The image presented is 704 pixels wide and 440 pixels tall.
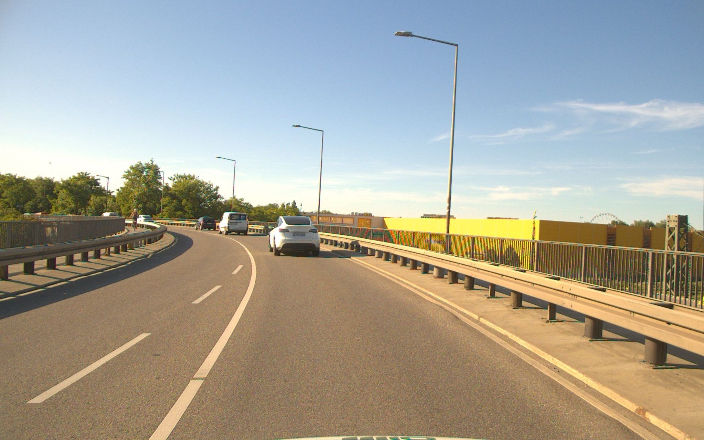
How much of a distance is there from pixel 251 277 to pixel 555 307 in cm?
888

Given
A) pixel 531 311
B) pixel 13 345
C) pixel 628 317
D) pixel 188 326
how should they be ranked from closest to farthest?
pixel 628 317, pixel 13 345, pixel 188 326, pixel 531 311

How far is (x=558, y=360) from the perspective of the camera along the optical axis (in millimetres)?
6461

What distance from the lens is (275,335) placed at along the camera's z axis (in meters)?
7.76

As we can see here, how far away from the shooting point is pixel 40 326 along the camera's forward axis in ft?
26.9

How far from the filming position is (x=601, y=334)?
724cm

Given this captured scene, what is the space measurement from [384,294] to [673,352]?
6609 millimetres

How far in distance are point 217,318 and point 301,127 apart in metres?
40.7

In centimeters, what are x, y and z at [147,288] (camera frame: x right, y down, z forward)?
(-456, 149, 1283)

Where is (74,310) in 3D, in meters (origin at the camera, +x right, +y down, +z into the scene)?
(-4.63, 1.47, 9.68)

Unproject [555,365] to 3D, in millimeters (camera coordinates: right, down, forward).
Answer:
(2067, 1486, 6184)

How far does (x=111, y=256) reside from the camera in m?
20.6

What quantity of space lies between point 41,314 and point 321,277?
7.45 meters

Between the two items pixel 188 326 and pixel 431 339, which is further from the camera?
pixel 188 326

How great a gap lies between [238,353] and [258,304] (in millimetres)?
3768

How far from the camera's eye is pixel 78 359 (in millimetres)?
6294

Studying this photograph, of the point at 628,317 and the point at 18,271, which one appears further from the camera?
the point at 18,271

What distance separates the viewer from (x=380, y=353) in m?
6.63

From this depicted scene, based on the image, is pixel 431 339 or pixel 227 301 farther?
pixel 227 301

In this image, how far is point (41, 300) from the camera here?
1108 cm

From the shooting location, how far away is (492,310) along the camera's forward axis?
9.50m

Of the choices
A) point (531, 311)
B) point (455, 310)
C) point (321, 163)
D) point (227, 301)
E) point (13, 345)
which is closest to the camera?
point (13, 345)

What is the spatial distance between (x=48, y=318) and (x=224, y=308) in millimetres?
2629
